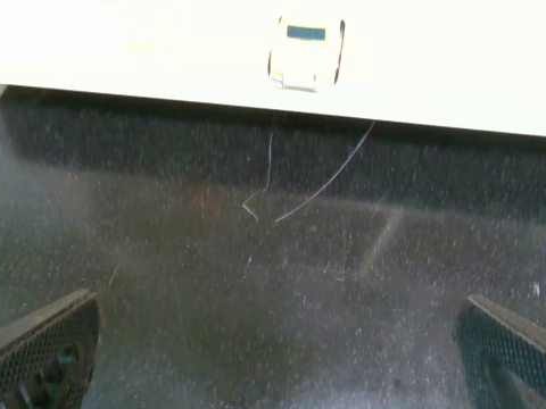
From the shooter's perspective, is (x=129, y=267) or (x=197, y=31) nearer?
(x=129, y=267)

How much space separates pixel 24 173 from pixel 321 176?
0.339 metres

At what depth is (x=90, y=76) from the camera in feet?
1.129

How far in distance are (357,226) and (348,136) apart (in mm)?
118

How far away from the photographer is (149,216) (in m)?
0.380

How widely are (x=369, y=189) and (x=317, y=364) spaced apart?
188 mm

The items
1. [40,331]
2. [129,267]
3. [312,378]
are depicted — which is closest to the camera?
[40,331]

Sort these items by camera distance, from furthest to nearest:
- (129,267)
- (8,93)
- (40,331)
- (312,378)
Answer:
(8,93)
(129,267)
(312,378)
(40,331)

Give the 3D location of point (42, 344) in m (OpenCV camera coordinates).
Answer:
(-0.049, 0.030, 0.075)

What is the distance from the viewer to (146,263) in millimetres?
352

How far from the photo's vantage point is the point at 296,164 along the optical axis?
416 millimetres

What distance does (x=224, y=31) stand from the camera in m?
0.382

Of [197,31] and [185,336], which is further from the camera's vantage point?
[197,31]

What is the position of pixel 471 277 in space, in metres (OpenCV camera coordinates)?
(0.184, 0.068, 0.350)

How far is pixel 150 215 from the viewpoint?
1.251 feet

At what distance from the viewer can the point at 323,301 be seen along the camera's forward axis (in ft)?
1.100

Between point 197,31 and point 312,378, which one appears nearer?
point 312,378

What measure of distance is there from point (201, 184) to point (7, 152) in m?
0.244

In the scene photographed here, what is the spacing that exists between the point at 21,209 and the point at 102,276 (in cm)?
13.2

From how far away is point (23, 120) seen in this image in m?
0.450

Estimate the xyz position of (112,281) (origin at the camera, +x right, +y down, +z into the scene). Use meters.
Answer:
(-0.153, 0.073, 0.343)

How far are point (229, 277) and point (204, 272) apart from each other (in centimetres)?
2.5

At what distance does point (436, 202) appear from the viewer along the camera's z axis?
392 millimetres
